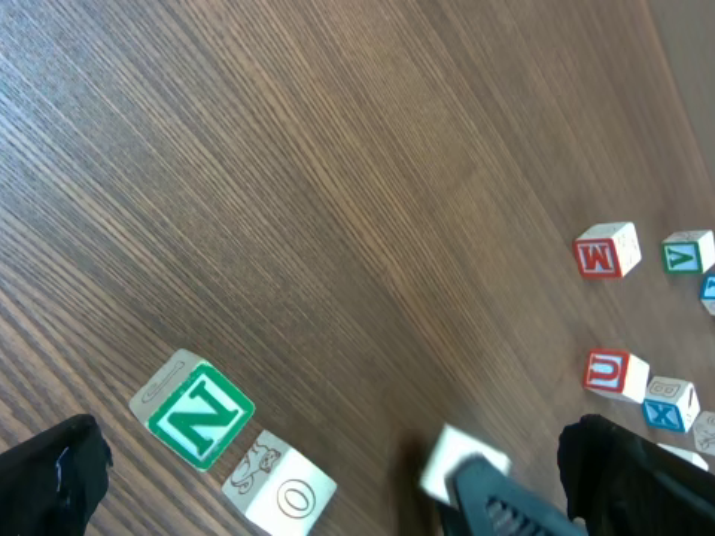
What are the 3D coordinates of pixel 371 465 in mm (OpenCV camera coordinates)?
(7, 102, 248)

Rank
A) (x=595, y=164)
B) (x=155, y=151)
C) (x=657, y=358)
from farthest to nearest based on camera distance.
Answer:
(x=657, y=358)
(x=595, y=164)
(x=155, y=151)

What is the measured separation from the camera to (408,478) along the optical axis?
0.262 meters

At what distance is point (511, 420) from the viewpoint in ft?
1.024

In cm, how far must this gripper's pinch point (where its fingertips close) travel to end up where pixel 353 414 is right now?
15.2

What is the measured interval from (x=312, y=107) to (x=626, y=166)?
0.977 feet

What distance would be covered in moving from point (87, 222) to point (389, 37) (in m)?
0.180

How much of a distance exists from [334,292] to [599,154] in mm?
265

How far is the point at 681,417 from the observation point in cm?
38.9

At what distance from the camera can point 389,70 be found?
25.9 cm

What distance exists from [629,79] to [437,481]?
0.373 m

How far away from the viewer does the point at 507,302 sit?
12.26 inches

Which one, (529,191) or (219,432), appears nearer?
(219,432)

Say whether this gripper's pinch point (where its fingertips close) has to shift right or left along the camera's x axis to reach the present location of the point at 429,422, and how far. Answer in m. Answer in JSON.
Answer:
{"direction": "right", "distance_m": 0.045}

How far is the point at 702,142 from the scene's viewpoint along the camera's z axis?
48.1 centimetres

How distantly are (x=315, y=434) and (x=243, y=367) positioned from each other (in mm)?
51

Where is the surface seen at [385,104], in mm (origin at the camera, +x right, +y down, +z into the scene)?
(14, -86, 257)

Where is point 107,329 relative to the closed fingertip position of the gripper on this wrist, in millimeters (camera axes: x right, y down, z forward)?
(-90, -11, 83)

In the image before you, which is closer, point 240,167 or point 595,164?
point 240,167

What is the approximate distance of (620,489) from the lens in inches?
3.23

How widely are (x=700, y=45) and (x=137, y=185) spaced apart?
0.483 m

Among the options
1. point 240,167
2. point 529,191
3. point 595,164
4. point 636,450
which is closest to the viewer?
point 636,450

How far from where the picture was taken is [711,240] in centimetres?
42.4

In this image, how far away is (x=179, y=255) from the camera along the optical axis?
0.636 feet

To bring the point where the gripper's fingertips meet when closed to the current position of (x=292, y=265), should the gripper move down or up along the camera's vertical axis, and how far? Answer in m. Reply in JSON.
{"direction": "up", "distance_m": 0.035}

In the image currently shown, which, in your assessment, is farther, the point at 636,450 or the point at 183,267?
the point at 183,267

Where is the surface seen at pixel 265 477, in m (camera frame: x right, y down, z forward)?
(-0.036, 0.082, 0.186)
